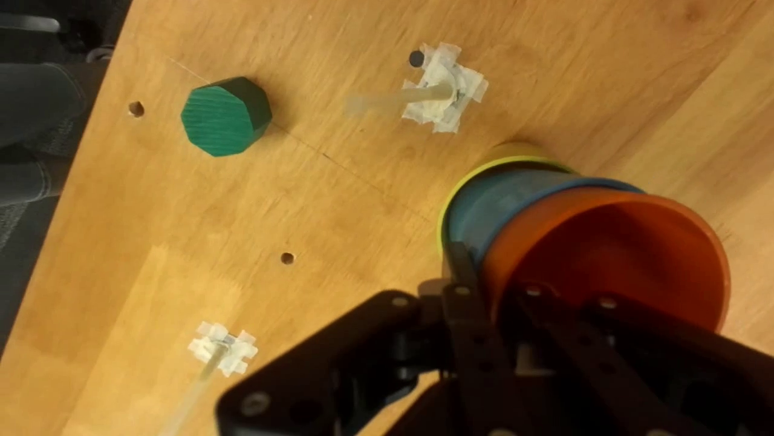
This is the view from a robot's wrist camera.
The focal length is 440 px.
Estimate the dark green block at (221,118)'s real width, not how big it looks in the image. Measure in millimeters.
Close to 49 mm.
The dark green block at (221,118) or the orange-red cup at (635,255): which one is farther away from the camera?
The dark green block.
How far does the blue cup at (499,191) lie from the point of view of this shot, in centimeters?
Looks like 17.9 cm.
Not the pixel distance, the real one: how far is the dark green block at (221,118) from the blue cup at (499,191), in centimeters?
Approximately 15.1 cm.
